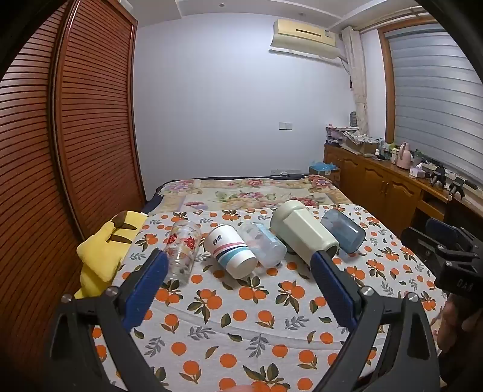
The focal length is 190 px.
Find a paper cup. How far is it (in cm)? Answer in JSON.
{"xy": [223, 242], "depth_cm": 30.8}
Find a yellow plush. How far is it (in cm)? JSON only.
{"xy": [101, 253], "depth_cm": 41.7}
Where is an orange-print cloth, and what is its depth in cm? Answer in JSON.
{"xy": [267, 328], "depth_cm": 21.3}
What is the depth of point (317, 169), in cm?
198.9
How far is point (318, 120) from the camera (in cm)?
213.5
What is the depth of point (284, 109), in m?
2.044
